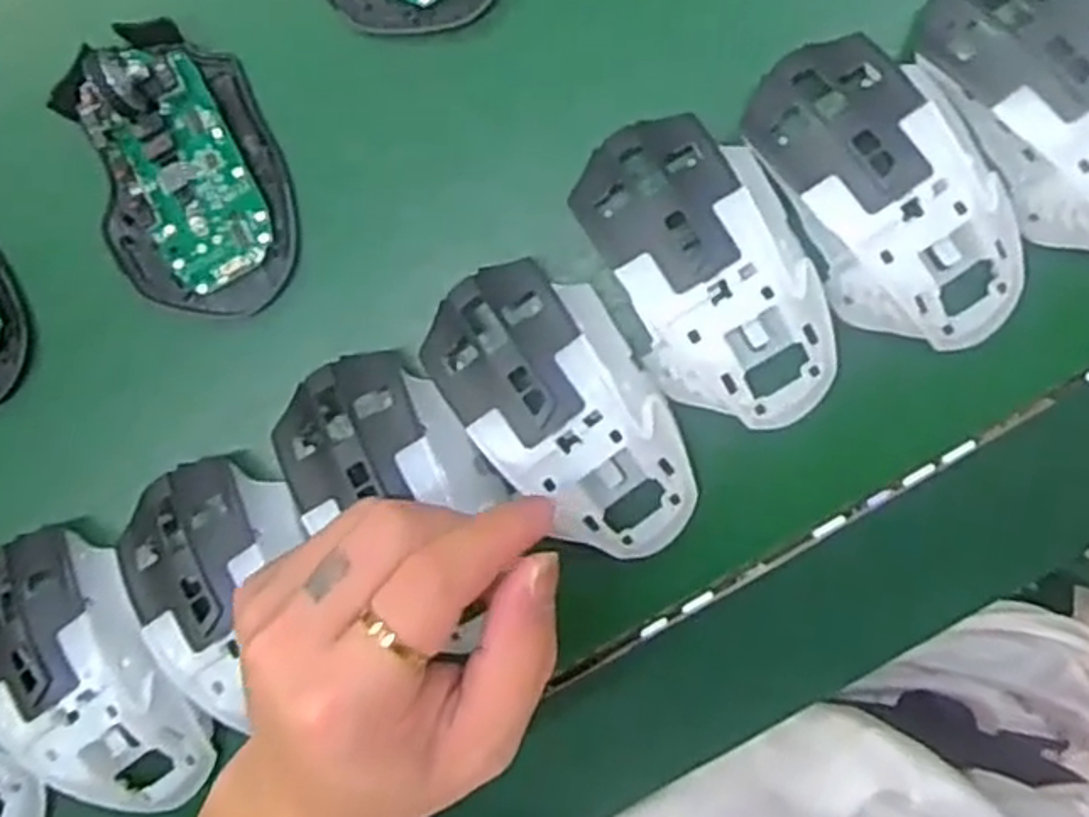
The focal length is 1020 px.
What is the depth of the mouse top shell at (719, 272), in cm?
35.9
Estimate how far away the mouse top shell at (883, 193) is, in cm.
35.3
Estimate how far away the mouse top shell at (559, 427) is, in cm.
37.0
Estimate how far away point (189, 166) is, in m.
0.380
